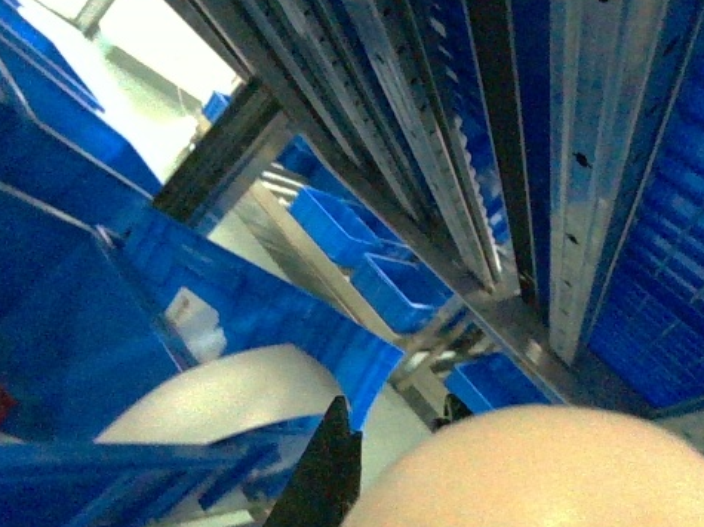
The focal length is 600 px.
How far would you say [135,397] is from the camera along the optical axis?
0.61m

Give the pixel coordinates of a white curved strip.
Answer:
(228, 397)

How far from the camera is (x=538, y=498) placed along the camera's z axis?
67 millimetres

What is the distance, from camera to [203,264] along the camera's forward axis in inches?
29.30

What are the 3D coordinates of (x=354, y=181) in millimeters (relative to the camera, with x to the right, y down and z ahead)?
(4, -114, 846)

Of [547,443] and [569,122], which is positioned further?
[569,122]

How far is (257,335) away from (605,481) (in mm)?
684

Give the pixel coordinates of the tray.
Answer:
[397, 289]

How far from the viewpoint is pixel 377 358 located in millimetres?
840

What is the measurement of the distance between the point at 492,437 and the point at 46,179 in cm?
90.1

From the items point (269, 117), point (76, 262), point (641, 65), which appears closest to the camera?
point (641, 65)

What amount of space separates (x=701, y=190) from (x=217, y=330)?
571mm

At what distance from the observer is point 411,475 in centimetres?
7.7

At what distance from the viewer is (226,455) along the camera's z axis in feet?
1.76

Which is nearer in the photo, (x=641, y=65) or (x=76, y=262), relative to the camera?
(x=641, y=65)

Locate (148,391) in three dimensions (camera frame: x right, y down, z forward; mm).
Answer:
(-206, 131, 602)

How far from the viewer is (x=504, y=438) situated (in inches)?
2.99

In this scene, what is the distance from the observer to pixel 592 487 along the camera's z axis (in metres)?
0.07

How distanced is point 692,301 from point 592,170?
0.16m
